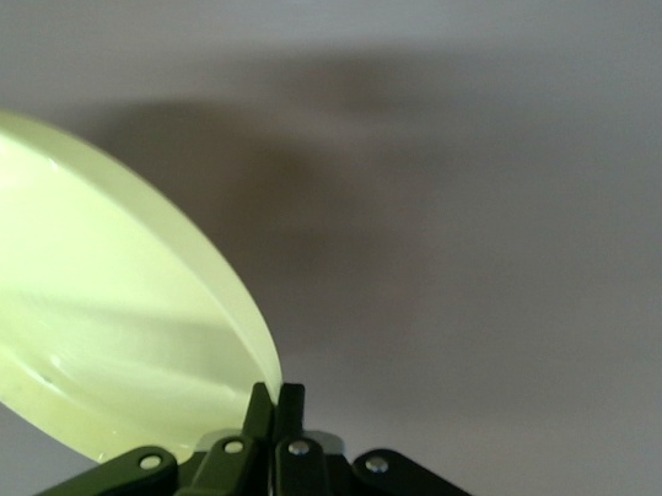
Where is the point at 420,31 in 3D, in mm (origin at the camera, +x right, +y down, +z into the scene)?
(48, -117, 254)

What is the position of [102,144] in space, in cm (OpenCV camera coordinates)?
(-14.2, -6.5, 28.8)

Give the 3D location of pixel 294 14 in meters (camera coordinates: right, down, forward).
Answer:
(-0.020, -0.127, 0.254)

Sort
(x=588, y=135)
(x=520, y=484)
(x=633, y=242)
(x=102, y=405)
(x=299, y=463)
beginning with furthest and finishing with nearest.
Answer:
(x=520, y=484), (x=633, y=242), (x=588, y=135), (x=102, y=405), (x=299, y=463)

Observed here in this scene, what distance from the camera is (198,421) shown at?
18.8cm

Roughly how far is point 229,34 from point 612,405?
1.181 feet

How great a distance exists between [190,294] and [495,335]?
243mm

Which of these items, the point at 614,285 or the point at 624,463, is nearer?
the point at 614,285

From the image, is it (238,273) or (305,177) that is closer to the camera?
(305,177)

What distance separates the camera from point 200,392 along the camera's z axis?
0.18 m

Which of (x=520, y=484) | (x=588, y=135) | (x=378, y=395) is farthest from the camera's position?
(x=520, y=484)

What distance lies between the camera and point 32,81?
0.897ft

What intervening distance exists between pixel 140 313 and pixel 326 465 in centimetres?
8.9

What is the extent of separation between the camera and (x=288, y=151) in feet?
0.94

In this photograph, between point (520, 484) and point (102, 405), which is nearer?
point (102, 405)

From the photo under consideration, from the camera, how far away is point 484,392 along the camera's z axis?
352mm

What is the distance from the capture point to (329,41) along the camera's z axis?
0.847 feet

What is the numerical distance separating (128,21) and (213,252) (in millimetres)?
197

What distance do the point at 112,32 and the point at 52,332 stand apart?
0.17 meters

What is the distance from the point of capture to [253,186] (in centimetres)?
29.5

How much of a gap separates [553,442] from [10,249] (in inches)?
14.90

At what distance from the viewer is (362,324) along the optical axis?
1.093 ft

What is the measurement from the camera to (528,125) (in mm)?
273
